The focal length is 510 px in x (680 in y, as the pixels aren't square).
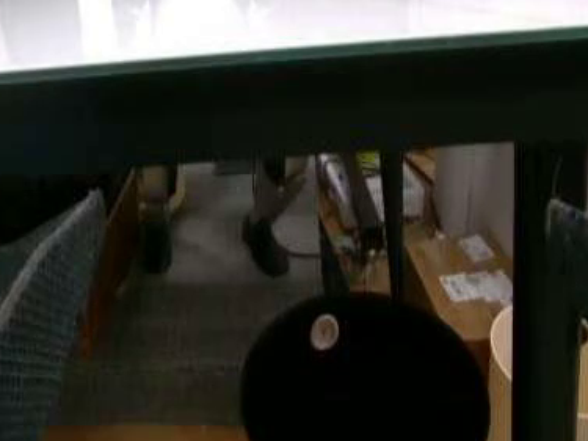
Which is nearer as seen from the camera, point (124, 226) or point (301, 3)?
point (301, 3)

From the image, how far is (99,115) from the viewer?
0.784 ft

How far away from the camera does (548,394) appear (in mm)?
403

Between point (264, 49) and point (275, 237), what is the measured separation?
44.04 inches

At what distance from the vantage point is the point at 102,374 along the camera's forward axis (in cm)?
108.8

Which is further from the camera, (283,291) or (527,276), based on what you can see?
(283,291)

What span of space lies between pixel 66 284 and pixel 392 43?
0.176m

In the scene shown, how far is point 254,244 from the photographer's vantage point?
1.350m

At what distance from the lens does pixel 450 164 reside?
1399 mm

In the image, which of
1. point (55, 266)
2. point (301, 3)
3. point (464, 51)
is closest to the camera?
point (55, 266)

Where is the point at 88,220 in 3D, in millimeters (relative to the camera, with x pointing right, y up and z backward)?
(-44, 0, -107)

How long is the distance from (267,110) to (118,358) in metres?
0.982

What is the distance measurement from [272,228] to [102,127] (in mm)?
1106

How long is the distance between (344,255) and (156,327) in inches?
21.34

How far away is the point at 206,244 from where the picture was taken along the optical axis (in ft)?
4.646

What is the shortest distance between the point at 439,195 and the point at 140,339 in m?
0.890

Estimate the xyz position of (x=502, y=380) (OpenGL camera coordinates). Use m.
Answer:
(0.345, -0.198, -0.862)

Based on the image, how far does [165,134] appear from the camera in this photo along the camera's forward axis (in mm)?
244

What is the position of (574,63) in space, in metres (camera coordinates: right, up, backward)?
(0.129, 0.054, -0.237)

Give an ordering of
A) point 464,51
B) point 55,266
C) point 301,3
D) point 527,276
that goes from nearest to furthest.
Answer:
point 55,266 < point 464,51 < point 301,3 < point 527,276

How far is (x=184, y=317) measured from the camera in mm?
1196

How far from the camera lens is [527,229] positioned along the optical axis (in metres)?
0.361

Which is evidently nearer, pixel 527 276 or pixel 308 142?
pixel 308 142
